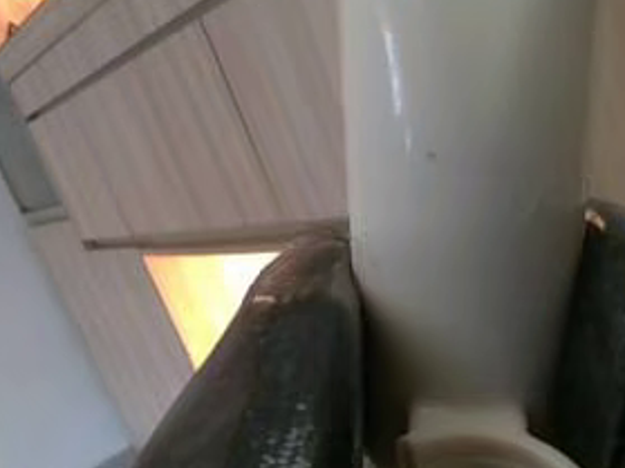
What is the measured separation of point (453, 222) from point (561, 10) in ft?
0.06

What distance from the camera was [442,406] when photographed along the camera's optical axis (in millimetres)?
78

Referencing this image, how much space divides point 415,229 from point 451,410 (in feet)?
0.05

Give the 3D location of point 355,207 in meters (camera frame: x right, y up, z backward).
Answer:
(0.004, 0.002, -0.084)

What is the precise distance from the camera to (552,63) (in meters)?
0.07

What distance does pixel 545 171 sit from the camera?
73mm

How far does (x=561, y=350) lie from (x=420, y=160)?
20 millimetres

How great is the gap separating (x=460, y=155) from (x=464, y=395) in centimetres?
2.0

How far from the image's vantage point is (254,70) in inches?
42.89

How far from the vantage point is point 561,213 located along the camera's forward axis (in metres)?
0.07

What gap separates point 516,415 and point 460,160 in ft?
0.07

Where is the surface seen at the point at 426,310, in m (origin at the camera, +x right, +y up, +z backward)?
(0.010, -0.007, -0.077)

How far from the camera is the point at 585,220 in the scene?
76 mm

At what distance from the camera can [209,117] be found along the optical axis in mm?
1246

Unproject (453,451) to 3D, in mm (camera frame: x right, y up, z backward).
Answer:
(11, -17, -72)

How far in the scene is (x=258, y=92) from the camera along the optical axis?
1107 mm

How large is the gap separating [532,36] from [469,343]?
0.03 meters

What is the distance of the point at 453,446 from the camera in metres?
0.07
